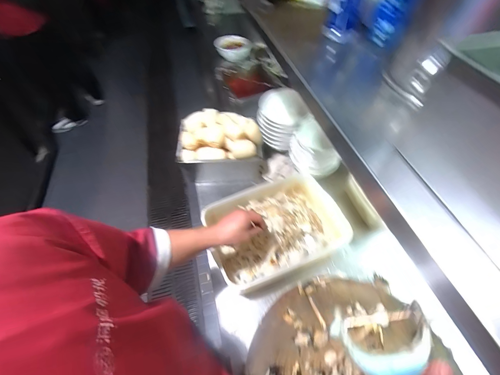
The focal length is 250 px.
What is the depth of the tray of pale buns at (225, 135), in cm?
91.7
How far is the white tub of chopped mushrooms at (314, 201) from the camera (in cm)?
76.6
